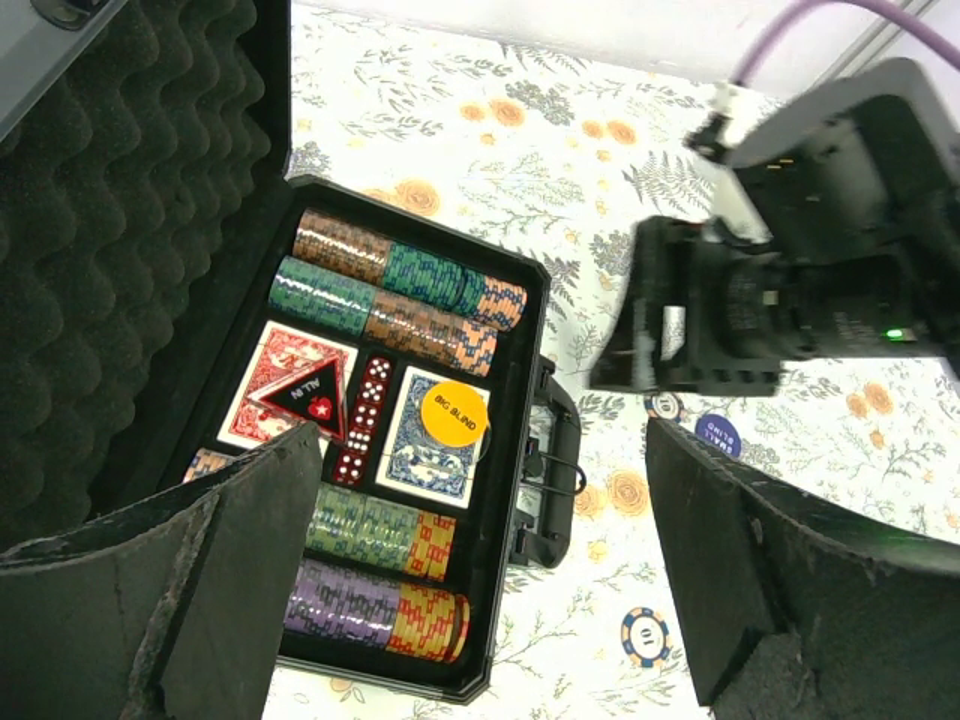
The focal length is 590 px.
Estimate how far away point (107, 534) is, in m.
0.079
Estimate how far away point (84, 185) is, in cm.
22.5
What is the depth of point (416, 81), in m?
0.598
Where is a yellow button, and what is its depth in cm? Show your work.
Location: (455, 408)
Opposite edges: (455, 381), (455, 446)
Apparent size = 446 − 381 = 65 px
True size ≈ 4.6 cm
Depth = focal length × true size / apparent size = 590 × 4.6 / 65 = 41.8 cm
